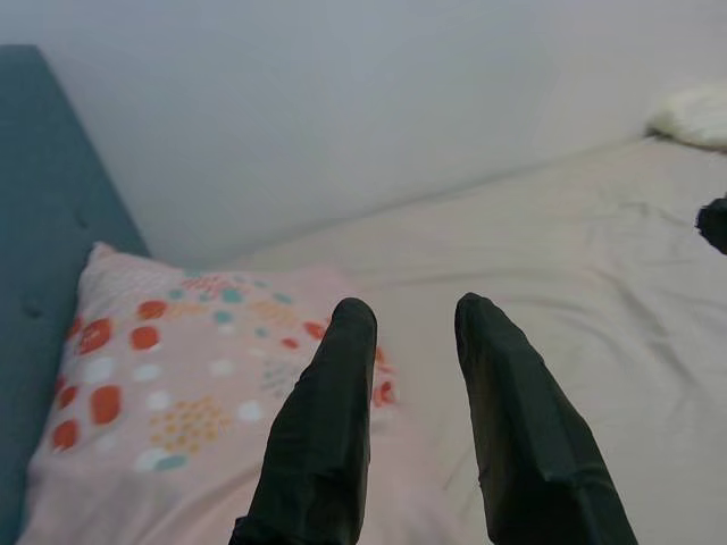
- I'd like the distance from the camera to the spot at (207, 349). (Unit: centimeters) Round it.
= 42
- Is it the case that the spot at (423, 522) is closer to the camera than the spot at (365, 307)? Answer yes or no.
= no
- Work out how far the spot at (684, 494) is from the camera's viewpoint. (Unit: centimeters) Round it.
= 44
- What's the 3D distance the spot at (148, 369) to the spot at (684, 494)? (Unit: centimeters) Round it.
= 51
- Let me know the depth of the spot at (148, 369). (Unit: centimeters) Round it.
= 39
